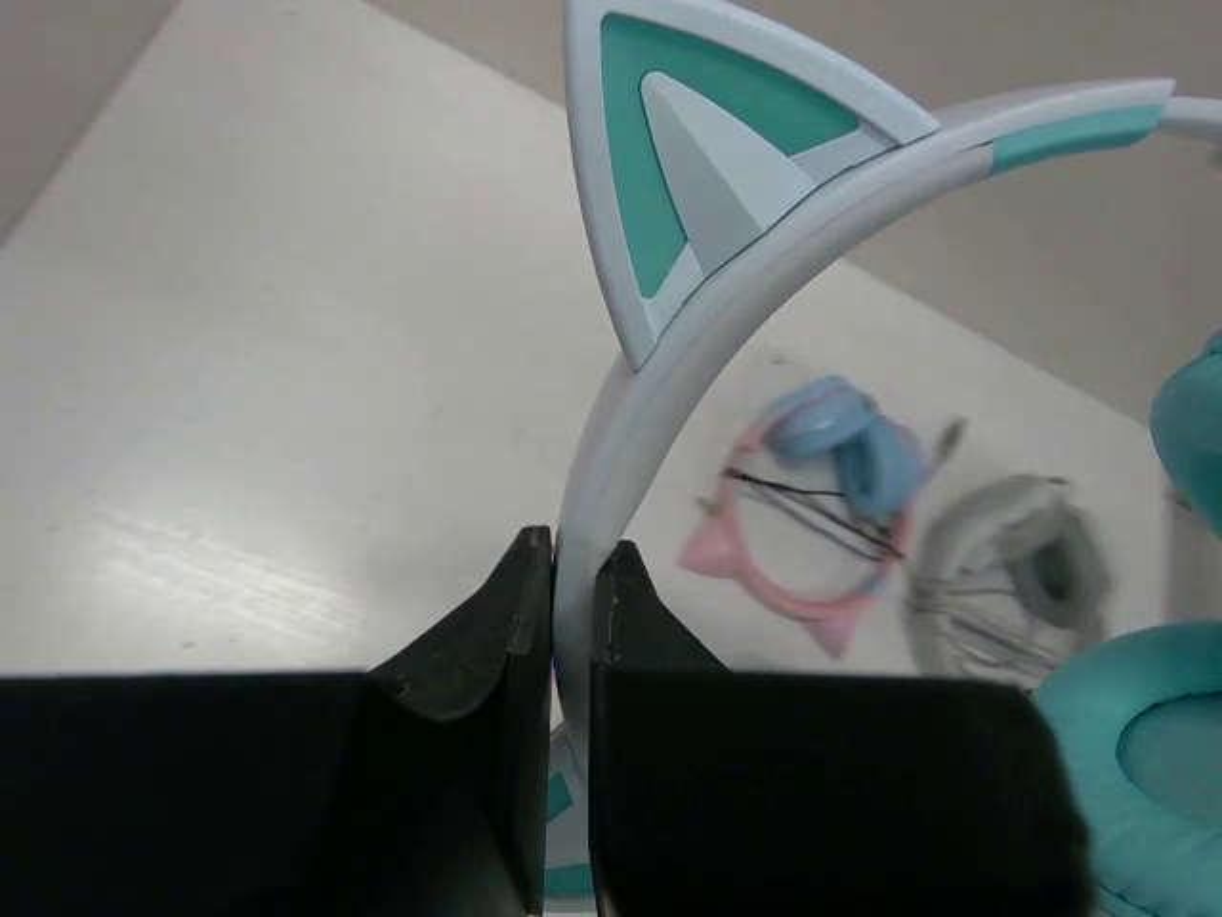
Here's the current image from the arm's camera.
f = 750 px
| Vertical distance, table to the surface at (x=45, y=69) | 28 mm. |
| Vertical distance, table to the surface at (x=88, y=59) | 23 mm. |
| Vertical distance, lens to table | 553 mm. |
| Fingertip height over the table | 412 mm. |
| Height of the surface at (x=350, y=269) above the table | 0 mm. |
